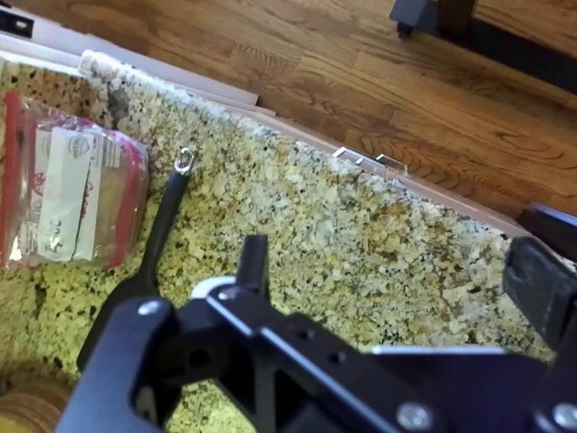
[request] Camera distance of pixel (x=300, y=39) (m)?
[reply] 1.422 m.
[request] Any idea how far the black spatula at (x=159, y=235) is from the plastic bag at (x=73, y=186) (m)?
[reply] 0.113 m.
[request] What depth does the camera see the black spatula at (x=159, y=235) at (m)?
[reply] 0.566 m.
